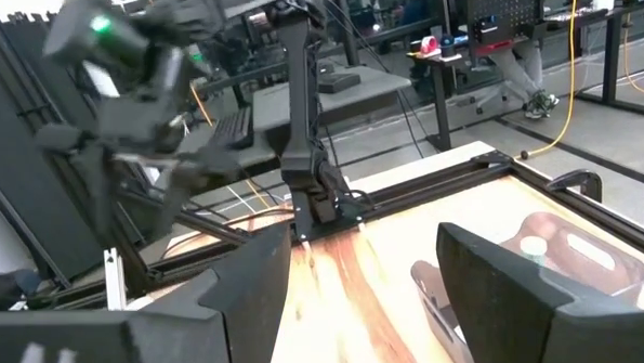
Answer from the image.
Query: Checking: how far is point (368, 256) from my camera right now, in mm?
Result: Maybe 567 millimetres.
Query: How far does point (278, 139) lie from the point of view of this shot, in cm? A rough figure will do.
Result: About 92 centimetres.
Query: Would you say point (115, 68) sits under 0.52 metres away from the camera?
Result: Yes.
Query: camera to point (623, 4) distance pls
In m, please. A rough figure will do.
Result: I'd say 2.09 metres.
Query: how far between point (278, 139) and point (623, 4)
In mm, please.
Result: approx 2530 millimetres
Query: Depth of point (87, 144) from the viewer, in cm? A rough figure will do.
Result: 35 centimetres or so.
